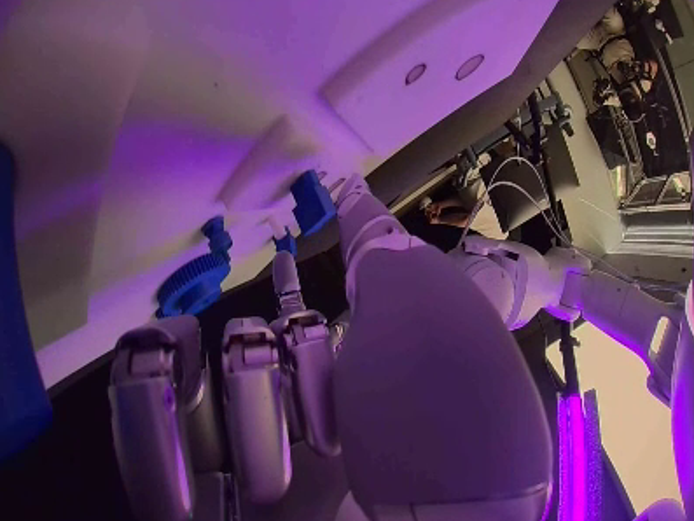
**Question:** For a 5 cm opening, is the small blue block narrow enough? Answer in JSON.
**Answer:** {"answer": true}

**Question:** How far do you reckon the blue gear is from the small blue block? Answer in centimeters. A rough figure will do. Answer in JSON.
**Answer:** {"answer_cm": 10}

